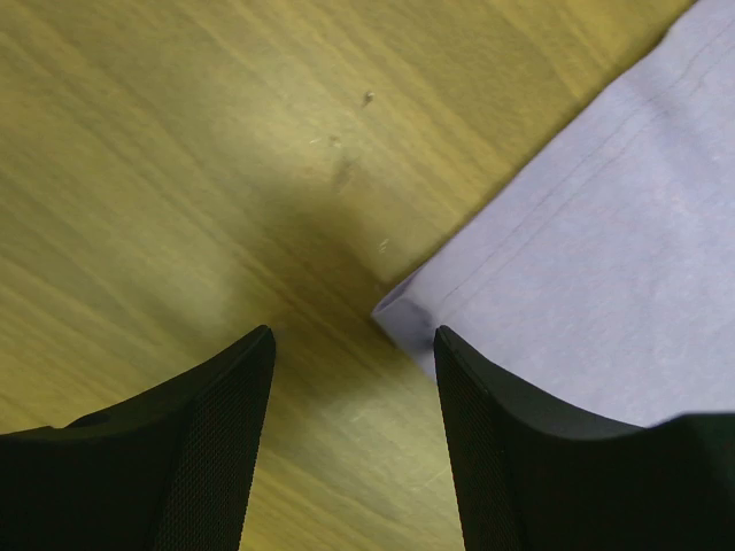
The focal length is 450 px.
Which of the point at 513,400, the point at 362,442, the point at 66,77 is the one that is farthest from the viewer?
the point at 362,442

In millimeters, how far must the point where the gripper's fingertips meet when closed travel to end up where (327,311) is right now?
12

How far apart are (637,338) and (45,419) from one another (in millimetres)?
211

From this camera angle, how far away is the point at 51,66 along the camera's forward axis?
13.1cm

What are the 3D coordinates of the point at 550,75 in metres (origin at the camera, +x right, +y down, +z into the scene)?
(0.060, -0.068, 0.148)

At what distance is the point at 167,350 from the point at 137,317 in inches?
0.57

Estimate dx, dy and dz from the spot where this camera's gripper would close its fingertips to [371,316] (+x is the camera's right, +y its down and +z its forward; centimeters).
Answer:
(0.7, -0.7, 0.5)

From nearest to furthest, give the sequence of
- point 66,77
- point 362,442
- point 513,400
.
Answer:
point 513,400 → point 66,77 → point 362,442

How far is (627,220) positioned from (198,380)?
0.487ft

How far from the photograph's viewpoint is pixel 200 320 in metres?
0.15

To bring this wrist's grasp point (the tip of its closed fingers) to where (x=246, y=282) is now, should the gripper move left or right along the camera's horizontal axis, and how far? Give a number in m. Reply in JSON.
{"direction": "left", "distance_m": 0.035}

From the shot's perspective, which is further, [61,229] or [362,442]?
[362,442]

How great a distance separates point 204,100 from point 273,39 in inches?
1.11

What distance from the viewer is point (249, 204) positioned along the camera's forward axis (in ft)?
0.47

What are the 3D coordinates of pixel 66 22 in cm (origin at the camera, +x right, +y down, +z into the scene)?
(-8.9, -7.5, 13.0)

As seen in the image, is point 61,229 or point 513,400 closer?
point 513,400

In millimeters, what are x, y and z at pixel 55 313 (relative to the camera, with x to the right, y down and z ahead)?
(-101, 11, 143)

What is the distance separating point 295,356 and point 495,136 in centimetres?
10.0

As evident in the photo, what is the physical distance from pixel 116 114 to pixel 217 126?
0.099 ft

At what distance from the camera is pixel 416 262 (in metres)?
0.15

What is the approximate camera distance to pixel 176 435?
0.248 feet

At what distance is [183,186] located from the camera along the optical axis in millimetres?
141

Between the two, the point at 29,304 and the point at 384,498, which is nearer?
the point at 29,304

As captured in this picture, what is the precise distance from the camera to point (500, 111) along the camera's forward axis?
0.485 feet

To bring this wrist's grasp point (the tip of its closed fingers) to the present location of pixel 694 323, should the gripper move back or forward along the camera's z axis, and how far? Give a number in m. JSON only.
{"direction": "forward", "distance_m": 0.018}

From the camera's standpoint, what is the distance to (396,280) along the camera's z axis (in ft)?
0.51

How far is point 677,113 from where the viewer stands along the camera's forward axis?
15.3 cm
